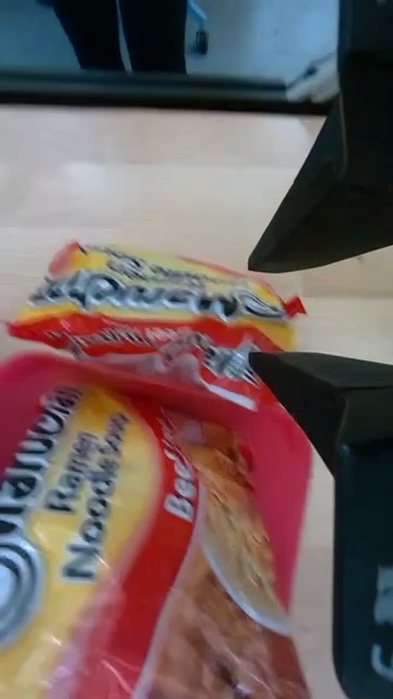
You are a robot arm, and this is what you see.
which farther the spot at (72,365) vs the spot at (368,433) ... the spot at (72,365)
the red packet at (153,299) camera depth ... 12 centimetres
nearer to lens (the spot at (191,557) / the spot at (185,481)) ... the spot at (191,557)
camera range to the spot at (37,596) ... 8 centimetres
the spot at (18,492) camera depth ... 10 centimetres
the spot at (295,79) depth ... 25 centimetres
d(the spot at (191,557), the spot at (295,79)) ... 30 centimetres
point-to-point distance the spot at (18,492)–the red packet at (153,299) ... 7 centimetres
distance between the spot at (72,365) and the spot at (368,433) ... 14 centimetres
